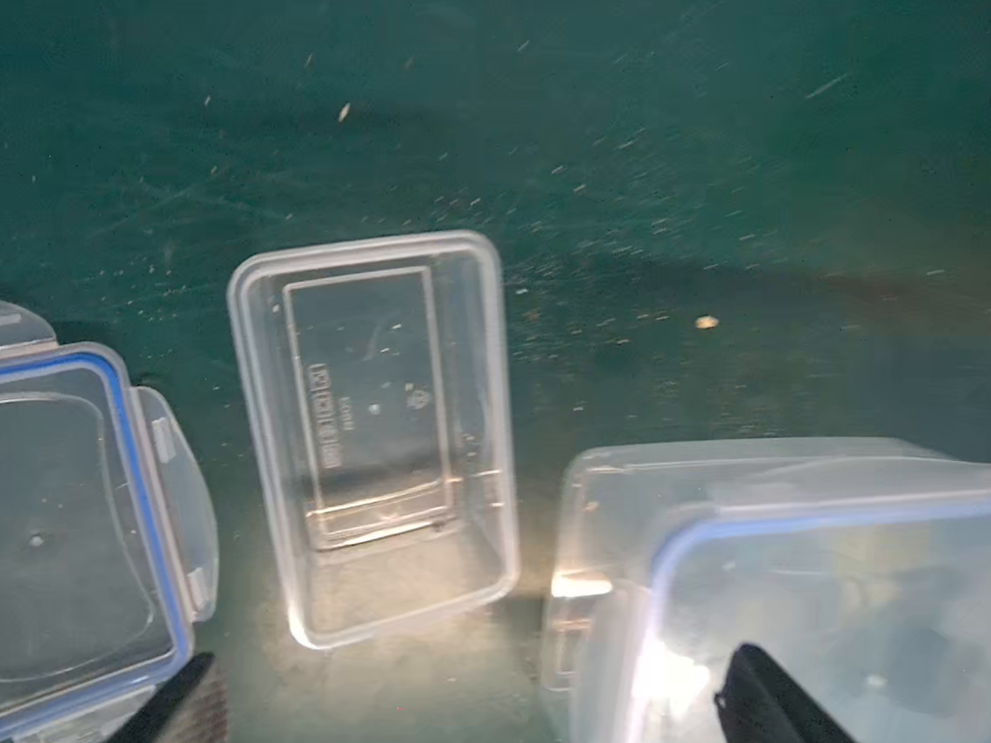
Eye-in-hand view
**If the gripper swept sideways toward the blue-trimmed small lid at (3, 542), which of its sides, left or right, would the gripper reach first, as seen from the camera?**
right

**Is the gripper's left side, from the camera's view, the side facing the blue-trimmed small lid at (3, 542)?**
yes

